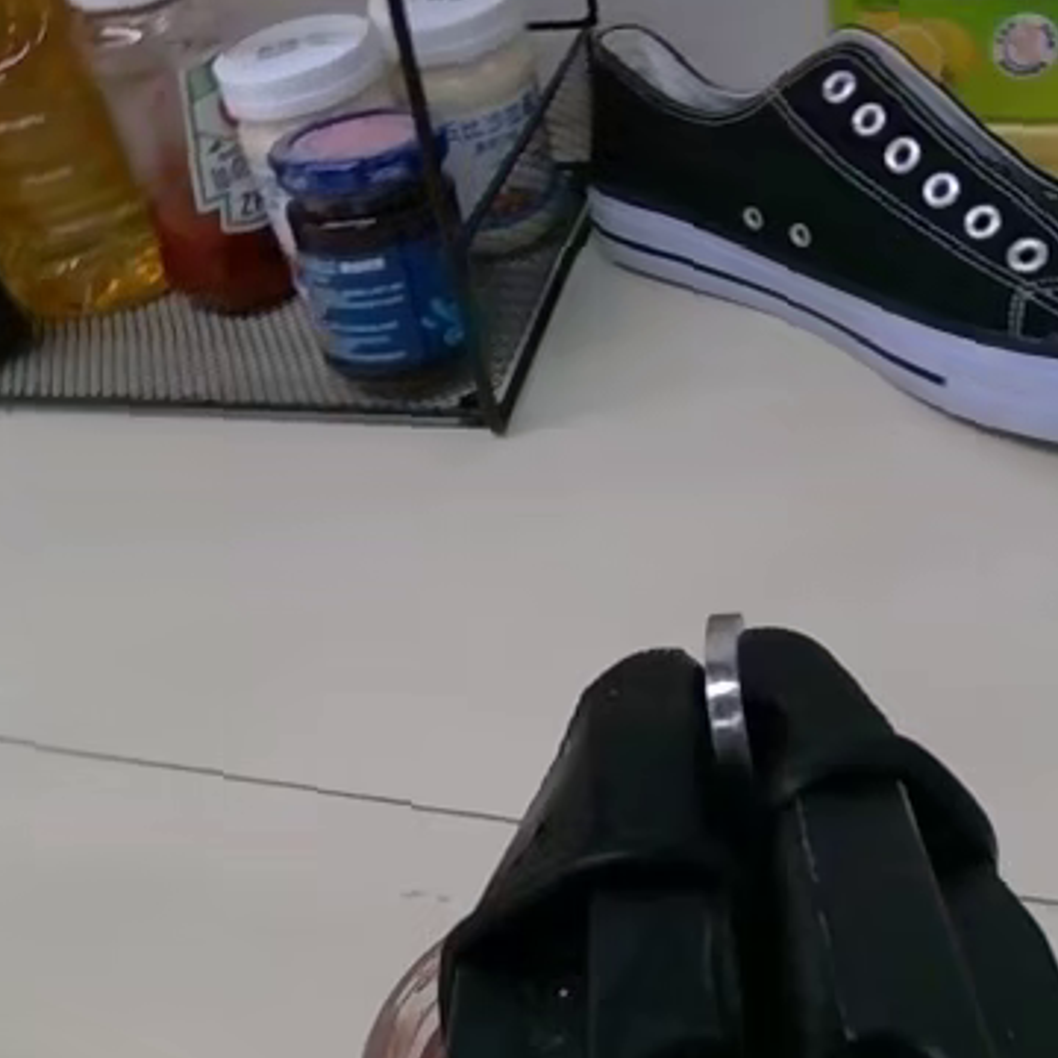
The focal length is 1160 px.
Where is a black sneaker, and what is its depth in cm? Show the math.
Pixel: (839, 201)
Edges: (893, 383), (1001, 145)
Span in pixels = √((1001 − 893)² + (383 − 145)²) = 261 px
True span ≈ 7.8 cm
Distance = focal length × true span ÷ span in pixels = 1160 × 7.8 ÷ 261 = 34.7 cm
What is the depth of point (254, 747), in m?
0.31
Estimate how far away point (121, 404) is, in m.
0.43
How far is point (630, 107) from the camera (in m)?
0.42
